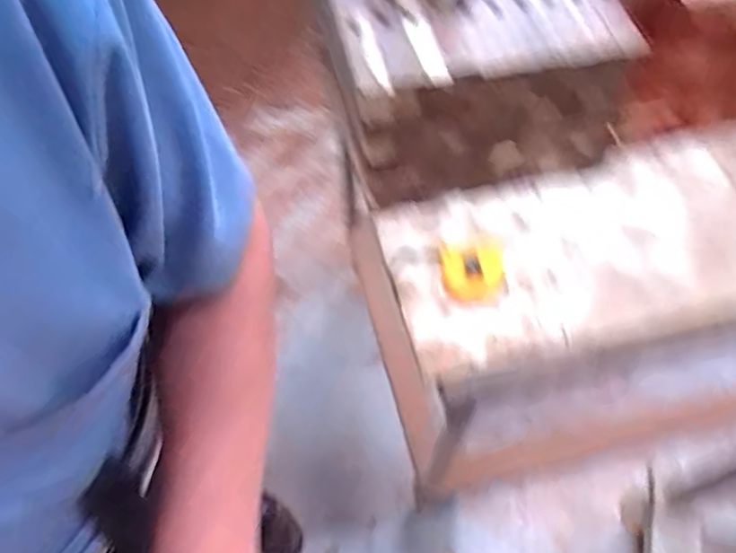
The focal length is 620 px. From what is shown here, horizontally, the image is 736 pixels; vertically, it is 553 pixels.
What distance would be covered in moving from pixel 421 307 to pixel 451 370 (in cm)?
7.3

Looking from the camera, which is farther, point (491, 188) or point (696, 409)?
point (696, 409)

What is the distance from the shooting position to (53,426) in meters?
0.275

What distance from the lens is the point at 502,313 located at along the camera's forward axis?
2.198 ft

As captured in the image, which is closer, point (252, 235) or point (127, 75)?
point (127, 75)

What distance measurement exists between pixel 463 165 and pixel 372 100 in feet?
0.463

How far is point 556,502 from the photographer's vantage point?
127.5cm

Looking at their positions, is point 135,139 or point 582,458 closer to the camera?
point 135,139

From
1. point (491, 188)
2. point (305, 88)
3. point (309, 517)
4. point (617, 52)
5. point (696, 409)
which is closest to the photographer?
point (617, 52)

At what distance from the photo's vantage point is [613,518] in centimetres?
121.2

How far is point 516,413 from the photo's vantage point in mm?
1234

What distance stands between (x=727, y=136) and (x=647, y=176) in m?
0.111

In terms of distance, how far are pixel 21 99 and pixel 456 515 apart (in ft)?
3.810

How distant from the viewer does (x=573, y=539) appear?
4.076 ft

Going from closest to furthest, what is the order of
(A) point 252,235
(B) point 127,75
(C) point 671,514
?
(B) point 127,75
(A) point 252,235
(C) point 671,514

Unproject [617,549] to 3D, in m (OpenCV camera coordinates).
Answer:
(0.484, 0.531, 1.198)

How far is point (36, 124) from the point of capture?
0.220 meters

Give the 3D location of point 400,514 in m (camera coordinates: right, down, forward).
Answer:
(0.066, 0.478, 1.236)

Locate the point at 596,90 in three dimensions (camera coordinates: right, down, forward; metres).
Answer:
(0.242, -0.197, 0.654)

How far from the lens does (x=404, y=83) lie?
1.944 feet

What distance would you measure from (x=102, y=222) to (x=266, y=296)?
0.456ft

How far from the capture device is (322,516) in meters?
1.291

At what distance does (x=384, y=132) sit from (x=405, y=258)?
14.7 cm
